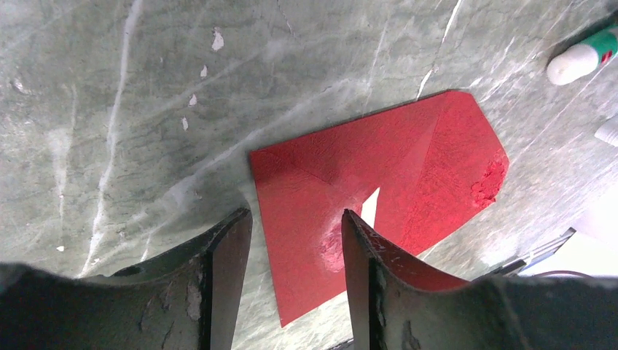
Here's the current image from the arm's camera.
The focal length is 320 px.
Q: Could you work out how far sideways the hand needs to shift to line up with the glue stick, in inches?
A: Right by 6.8 inches
Q: Report fingertip-to-envelope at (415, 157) range. Report lengths in inches.
A: About 3.4 inches
Q: Along the direction of approach, how far does the glue stick lie ahead of the tips, in inches?
A: About 3.8 inches
